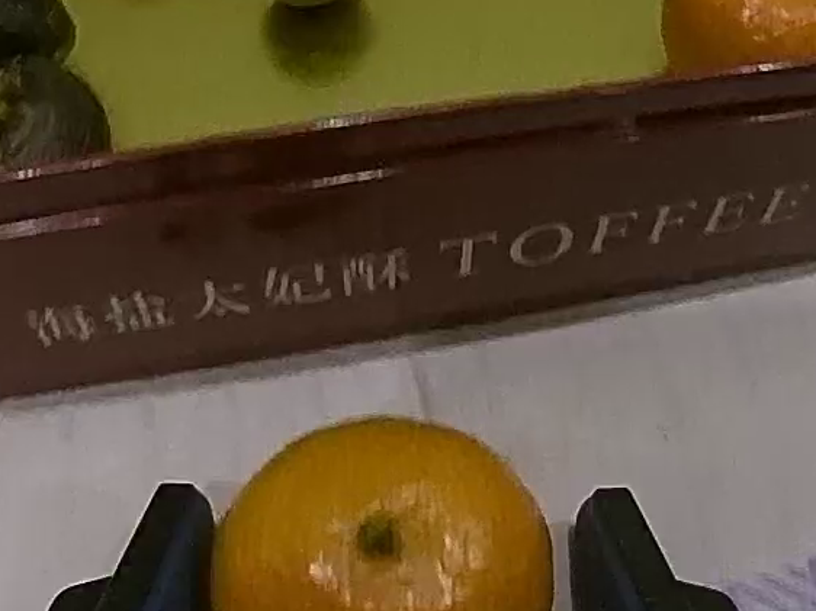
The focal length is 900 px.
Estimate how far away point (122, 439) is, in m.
0.14
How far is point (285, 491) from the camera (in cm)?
10.0
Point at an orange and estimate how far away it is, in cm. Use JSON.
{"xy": [386, 578], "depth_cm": 9.3}
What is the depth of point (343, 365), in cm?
14.2
